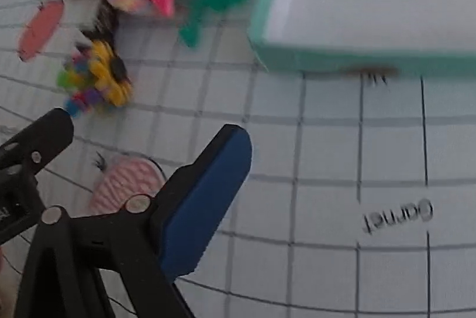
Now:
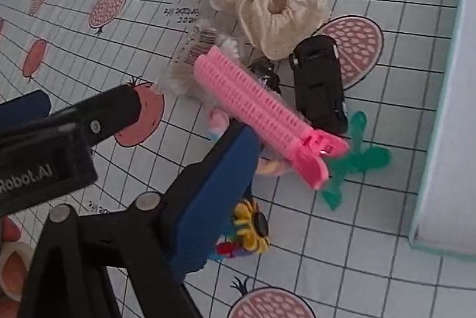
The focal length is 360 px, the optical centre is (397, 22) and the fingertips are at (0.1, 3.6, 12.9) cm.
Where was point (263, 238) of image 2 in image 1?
[117, 83]
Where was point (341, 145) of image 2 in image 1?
out of view
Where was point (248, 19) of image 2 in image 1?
out of view
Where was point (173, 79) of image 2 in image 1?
out of view
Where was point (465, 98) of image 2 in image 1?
out of view
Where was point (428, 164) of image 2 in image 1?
out of view
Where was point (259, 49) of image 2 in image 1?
out of view
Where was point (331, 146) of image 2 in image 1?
out of view
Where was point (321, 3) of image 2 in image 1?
out of view
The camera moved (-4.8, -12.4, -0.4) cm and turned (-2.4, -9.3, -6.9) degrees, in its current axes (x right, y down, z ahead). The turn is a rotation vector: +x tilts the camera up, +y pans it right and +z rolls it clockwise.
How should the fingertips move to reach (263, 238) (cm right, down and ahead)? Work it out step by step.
Match in image 1: (117, 83)
Lens distortion: too large to triangulate
Depth ≈ 18.3 cm
Right of the camera ≈ -8.3 cm
Down from the camera ≈ 13.4 cm
From the fingertips = (right, down, depth) - fingertips = (-8.3, 13.4, 18.3) - (0.1, 3.6, 12.9) = (-8.4, 9.8, 5.4) cm
Between the fingers? no
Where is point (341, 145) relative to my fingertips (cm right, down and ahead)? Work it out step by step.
Match in image 1: out of view, so can't triangulate
Depth ≈ 20.5 cm
Right of the camera ≈ -3.4 cm
Down from the camera ≈ 7.3 cm
From the fingertips = (right, down, depth) - fingertips = (-3.4, 7.3, 20.5) - (0.1, 3.6, 12.9) = (-3.5, 3.7, 7.6) cm
Between the fingers? no
